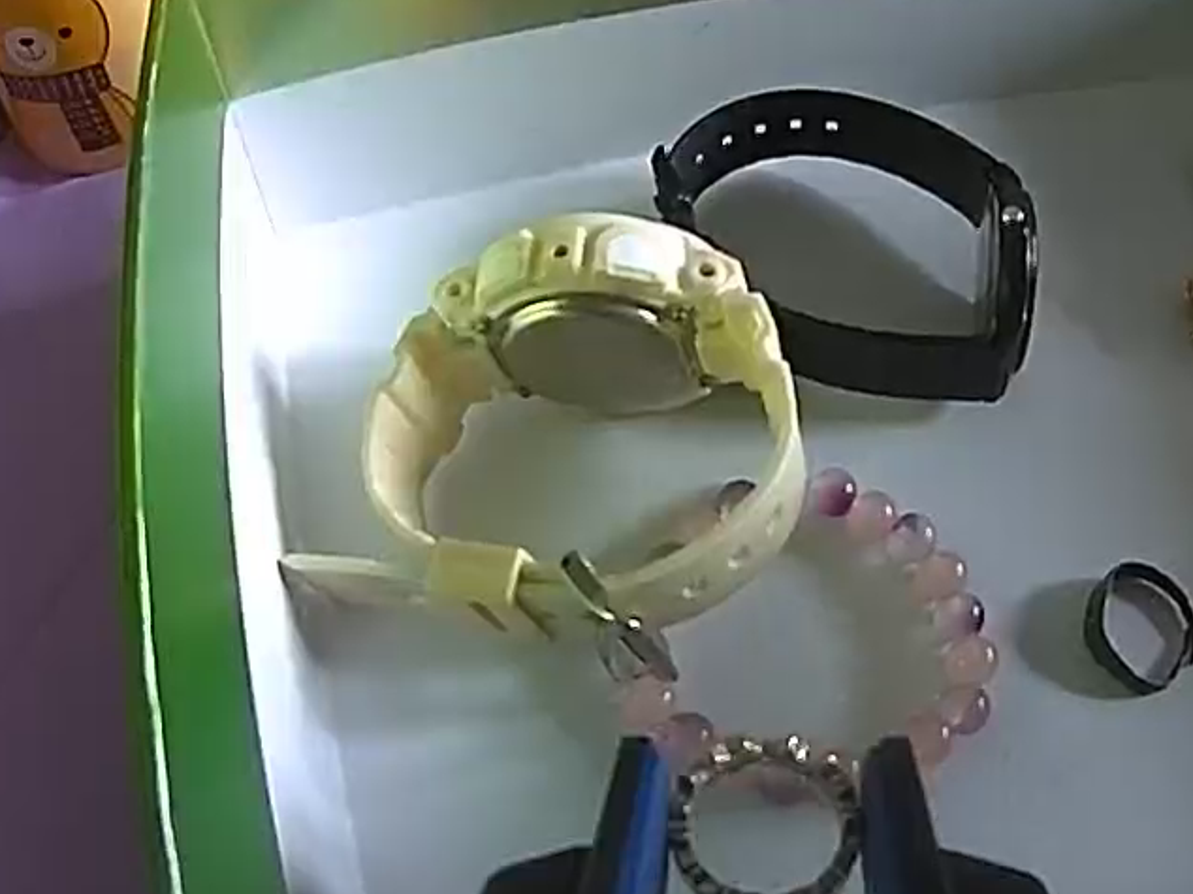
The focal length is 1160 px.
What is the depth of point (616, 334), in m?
0.169
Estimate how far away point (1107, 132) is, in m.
0.239
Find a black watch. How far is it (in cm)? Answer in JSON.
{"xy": [753, 130], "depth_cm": 21.3}
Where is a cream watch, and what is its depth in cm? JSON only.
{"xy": [595, 307], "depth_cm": 16.4}
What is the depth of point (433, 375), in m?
0.176
